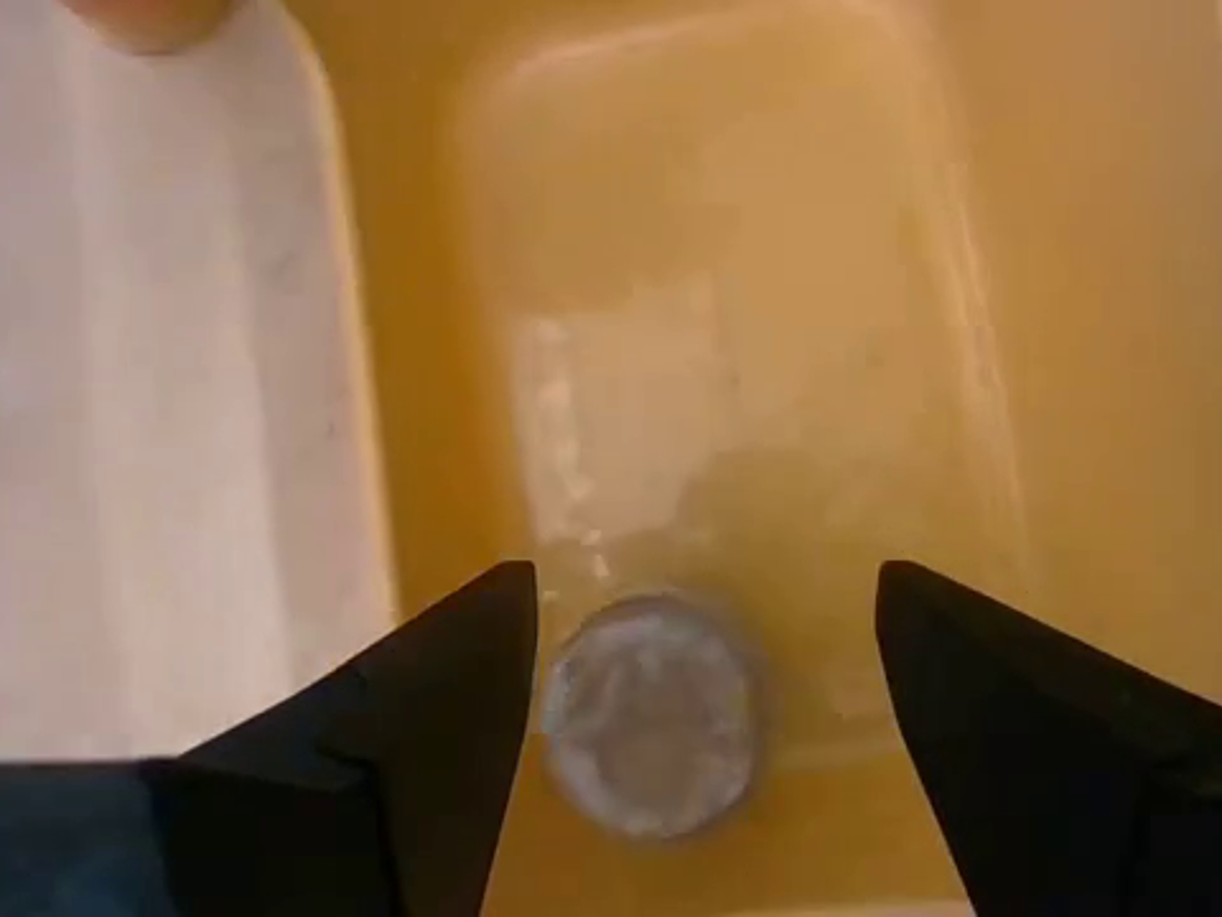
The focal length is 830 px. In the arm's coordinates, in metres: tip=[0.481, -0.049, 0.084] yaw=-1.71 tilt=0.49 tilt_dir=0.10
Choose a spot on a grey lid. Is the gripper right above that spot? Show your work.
Grey lid: at (655, 714)
Spot straight below the gripper: (710, 602)
Offset right in the image ≈ -0.009 m
Offset up in the image ≈ -0.017 m
Image right, in the arm's axes = (cos(yaw), sin(yaw)) = (cos(-1.71), sin(-1.71)) = (-0.139, -0.990)
Image up, in the arm's axes = (-sin(yaw), cos(yaw)) = (0.990, -0.139)
Move = offset right × image right + offset up × image up = -0.009 × (-0.139, -0.990) + (-0.017) × (0.990, -0.139) = (-0.016, 0.011) m
Goal = tip + move = (0.481, -0.049) + (-0.016, 0.011) = (0.465, -0.038) m
Distance to move = √((-0.016)² + 0.011²) = 0.019 m
Lined up (within 0.02 m)? 0.019 < 0.02, so yes
